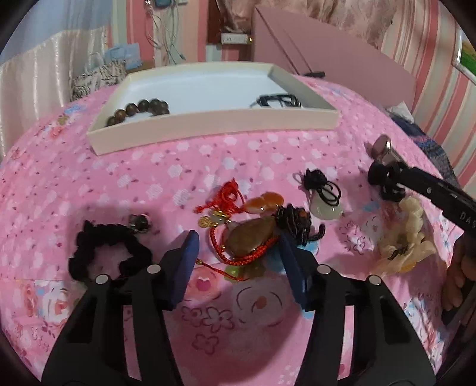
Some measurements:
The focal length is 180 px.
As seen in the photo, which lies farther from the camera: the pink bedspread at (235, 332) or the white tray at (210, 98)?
The white tray
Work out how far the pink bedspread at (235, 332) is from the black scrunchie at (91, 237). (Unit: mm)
About 116 millimetres
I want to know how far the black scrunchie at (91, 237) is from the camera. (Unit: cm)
About 9.8 centimetres
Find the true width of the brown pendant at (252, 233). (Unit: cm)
About 2.0 centimetres
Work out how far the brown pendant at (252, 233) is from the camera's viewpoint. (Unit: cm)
About 11.8 centimetres
